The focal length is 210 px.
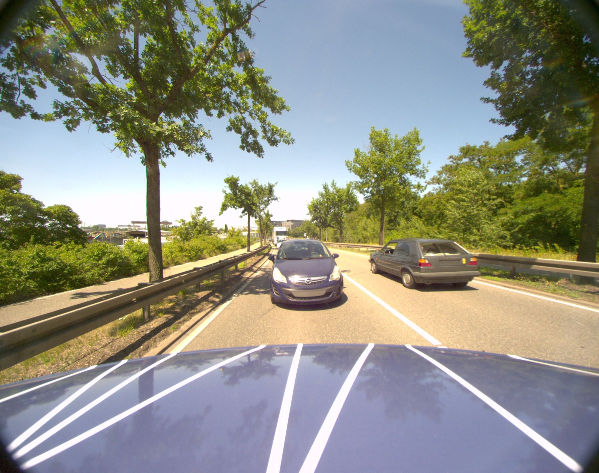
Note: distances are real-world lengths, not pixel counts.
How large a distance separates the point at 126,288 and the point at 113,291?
0.43 metres

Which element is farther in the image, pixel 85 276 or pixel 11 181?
pixel 11 181

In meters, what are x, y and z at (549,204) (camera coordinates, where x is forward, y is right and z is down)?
(14.67, 17.37, -2.35)

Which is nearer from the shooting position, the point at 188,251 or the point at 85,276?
the point at 85,276

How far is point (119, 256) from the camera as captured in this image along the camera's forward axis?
7.72 meters

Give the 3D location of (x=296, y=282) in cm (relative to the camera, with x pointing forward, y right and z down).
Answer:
(438, -9, 91)

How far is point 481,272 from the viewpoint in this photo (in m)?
4.17

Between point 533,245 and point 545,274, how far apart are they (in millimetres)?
17146

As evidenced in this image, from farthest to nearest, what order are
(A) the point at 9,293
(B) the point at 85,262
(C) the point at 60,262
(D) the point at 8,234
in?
(D) the point at 8,234, (B) the point at 85,262, (C) the point at 60,262, (A) the point at 9,293

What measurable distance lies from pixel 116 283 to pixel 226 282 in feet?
12.6

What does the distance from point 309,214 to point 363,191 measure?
2495 cm

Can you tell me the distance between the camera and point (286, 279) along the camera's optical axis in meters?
4.46

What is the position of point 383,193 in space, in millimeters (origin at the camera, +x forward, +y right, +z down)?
(16223, 6346, -3487)

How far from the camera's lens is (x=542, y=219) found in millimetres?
16241

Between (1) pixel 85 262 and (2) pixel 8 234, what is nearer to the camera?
(1) pixel 85 262

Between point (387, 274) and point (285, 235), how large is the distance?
37114mm

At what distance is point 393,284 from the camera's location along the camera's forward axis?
703 cm

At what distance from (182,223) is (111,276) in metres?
15.3

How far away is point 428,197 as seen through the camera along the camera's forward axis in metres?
29.6

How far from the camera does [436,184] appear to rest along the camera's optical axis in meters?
24.7

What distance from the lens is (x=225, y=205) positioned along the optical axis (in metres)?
15.0

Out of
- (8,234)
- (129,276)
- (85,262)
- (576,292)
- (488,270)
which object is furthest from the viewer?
(8,234)

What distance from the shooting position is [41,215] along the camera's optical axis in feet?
33.8
